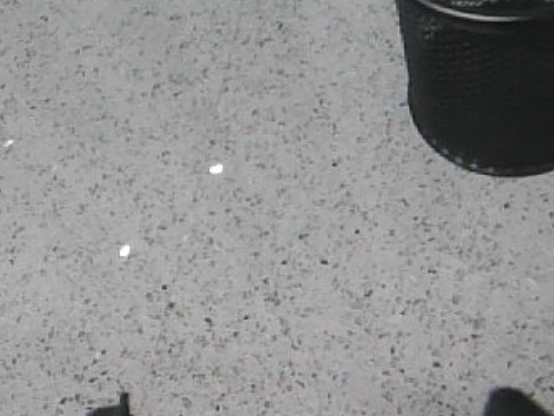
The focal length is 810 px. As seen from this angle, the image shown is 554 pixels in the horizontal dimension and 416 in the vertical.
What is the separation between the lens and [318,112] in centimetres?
33.9

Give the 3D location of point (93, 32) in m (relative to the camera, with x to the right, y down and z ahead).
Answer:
(-0.085, -0.082, 0.389)

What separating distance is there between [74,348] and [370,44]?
0.572 ft

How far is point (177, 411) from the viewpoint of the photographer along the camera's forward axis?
0.295 metres

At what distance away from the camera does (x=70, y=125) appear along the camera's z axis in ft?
1.204

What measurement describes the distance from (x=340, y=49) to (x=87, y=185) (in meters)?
0.123

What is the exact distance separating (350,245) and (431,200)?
36 mm

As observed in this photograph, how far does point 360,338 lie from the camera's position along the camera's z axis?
0.954 feet

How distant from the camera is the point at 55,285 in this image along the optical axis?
33.1 cm

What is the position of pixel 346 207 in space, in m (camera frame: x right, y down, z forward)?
(0.027, 0.000, 0.316)

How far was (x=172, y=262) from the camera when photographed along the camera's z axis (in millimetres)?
324

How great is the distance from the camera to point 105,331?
1.038 ft

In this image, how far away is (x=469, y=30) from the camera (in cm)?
23.1

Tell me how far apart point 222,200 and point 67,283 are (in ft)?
0.231

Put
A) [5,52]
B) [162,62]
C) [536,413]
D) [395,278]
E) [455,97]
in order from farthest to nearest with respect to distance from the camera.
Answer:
[5,52]
[162,62]
[395,278]
[455,97]
[536,413]

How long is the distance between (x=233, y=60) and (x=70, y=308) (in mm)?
127

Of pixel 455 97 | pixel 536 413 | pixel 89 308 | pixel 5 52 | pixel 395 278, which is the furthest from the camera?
pixel 5 52

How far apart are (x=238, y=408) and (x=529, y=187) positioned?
0.442 feet

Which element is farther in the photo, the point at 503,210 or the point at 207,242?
the point at 207,242

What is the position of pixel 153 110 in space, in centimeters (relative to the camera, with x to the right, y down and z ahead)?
(-5.4, -4.2, 36.0)

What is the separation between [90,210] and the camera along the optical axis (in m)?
0.344

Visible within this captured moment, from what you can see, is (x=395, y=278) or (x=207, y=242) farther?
(x=207, y=242)

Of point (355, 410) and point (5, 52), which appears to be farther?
point (5, 52)
